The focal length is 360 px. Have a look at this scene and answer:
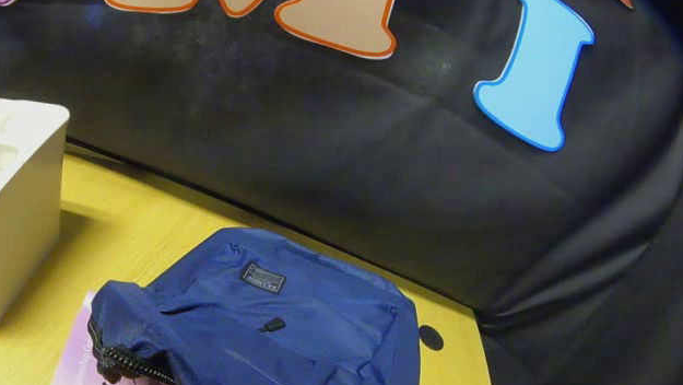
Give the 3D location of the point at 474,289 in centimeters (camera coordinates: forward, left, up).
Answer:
(57.5, -24.9, -17.4)

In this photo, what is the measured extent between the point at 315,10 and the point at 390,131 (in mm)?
181

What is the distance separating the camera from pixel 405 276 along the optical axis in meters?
0.565

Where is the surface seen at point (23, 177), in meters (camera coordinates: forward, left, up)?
(0.201, 0.253, 0.028)

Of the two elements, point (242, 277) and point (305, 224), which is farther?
point (305, 224)

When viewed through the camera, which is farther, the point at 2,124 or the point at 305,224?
the point at 305,224

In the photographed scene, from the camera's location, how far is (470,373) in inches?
18.26

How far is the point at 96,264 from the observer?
0.992ft

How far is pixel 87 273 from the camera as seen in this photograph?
0.928 feet

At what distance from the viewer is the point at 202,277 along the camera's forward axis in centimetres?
31.9

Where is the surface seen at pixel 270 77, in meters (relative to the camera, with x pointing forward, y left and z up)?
(0.388, 0.072, 0.155)

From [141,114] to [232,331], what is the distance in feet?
1.147

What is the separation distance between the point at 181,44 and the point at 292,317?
374 mm

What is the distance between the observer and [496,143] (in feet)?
1.402

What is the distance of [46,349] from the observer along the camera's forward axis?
18.1 centimetres

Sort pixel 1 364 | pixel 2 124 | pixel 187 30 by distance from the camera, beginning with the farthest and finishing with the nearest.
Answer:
pixel 187 30
pixel 2 124
pixel 1 364

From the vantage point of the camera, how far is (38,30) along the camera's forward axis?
31.5 cm

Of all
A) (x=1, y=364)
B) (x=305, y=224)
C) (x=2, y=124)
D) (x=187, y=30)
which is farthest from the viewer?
(x=305, y=224)

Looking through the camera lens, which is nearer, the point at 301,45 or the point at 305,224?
the point at 301,45

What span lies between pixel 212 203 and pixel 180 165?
86mm

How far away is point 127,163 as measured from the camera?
0.492m

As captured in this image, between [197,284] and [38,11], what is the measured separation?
491 mm

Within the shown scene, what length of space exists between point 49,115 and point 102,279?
0.213 metres
